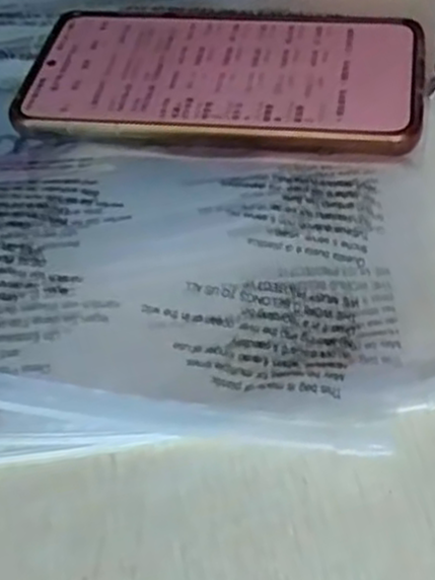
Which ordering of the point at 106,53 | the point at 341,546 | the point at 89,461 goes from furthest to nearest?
the point at 106,53
the point at 89,461
the point at 341,546

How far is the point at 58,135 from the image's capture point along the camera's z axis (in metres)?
0.32

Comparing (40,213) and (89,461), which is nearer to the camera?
(89,461)

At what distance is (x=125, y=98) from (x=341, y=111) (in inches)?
3.42

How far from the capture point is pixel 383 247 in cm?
26.0

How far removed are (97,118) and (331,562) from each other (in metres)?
0.19

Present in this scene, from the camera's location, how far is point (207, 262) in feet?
0.87

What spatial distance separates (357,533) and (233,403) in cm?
5.0

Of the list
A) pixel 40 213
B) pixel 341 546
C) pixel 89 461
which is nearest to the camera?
pixel 341 546

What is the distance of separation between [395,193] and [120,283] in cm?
10.0

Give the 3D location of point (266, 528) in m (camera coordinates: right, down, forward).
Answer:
(0.014, 0.065, 0.220)

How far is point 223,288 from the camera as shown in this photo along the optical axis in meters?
0.25

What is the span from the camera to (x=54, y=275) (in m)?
0.26

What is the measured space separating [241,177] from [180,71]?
7.1 cm

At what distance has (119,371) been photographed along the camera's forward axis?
0.24 meters

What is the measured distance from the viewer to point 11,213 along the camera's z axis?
0.914ft

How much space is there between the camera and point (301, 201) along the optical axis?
268 mm

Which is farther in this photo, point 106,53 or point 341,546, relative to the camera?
point 106,53

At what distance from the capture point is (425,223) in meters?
0.27

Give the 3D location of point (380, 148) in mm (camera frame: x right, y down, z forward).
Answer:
(61, -53, 291)

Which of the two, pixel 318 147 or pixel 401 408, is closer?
pixel 401 408

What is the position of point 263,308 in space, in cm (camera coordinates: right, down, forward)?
(1.5, 0.6, 25.0)

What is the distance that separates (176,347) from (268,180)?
70 mm
